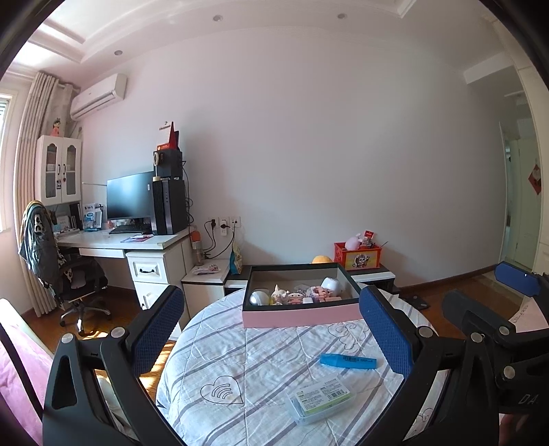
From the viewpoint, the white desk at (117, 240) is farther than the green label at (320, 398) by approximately 100 cm.
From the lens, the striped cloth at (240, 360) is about 32 cm away.
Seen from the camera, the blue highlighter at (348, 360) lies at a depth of 29 cm.
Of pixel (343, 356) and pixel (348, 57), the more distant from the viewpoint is pixel (348, 57).
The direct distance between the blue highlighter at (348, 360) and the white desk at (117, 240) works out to 151 cm.
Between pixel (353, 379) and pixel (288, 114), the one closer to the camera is pixel (353, 379).
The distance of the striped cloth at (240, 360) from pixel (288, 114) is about 162 cm.
